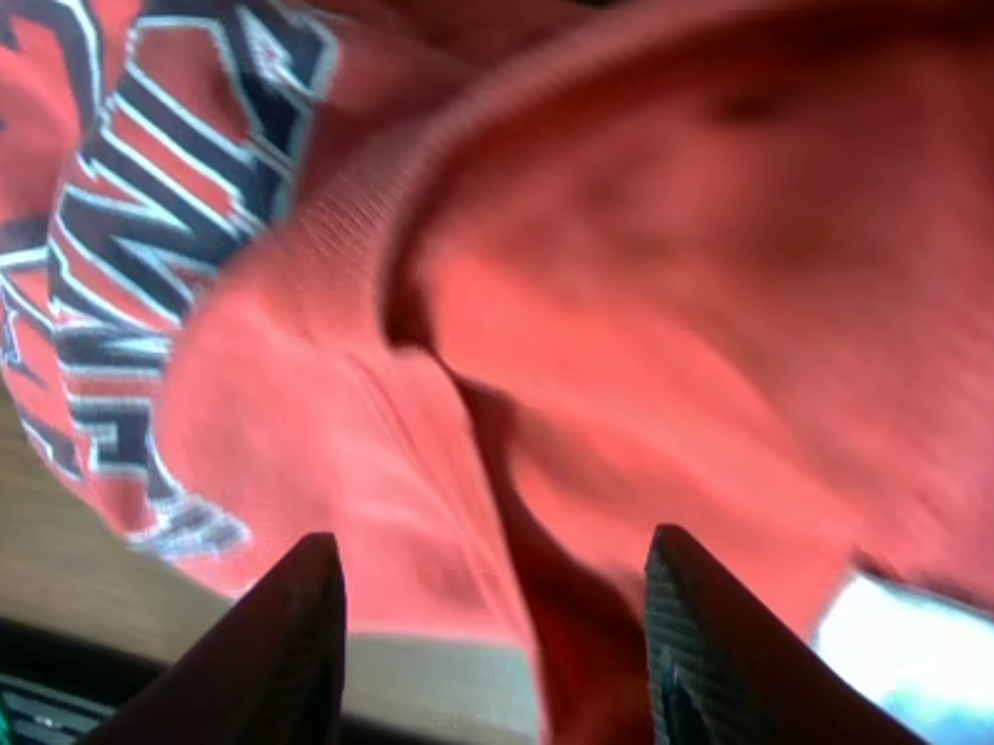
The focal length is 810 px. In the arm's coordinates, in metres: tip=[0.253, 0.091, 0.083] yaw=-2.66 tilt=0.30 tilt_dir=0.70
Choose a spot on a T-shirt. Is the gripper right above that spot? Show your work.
T-shirt: at (483, 273)
Where the gripper would land: (562, 406)
Gap right in the image ≈ -0.013 m
Gap up in the image ≈ 0.021 m
Image right, in the arm's axes = (cos(yaw), sin(yaw)) = (cos(-2.66), sin(-2.66)) = (-0.886, -0.463)
Image up, in the arm's axes = (-sin(yaw), cos(yaw)) = (0.463, -0.886)
Move = gap right × image right + gap up × image up = -0.013 × (-0.886, -0.463) + 0.021 × (0.463, -0.886) = (0.021, -0.013) m
New position = tip + move = (0.253, 0.091) + (0.021, -0.013) = (0.274, 0.078) m
Length of the move = √(0.021² + (-0.013)²) = 0.025 m
Lined up (within 0.02 m)? 0.025 ≥ 0.02, so no
